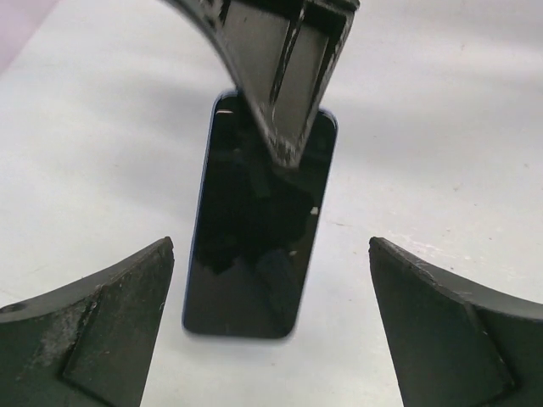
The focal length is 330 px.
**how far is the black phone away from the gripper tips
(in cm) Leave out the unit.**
4.0

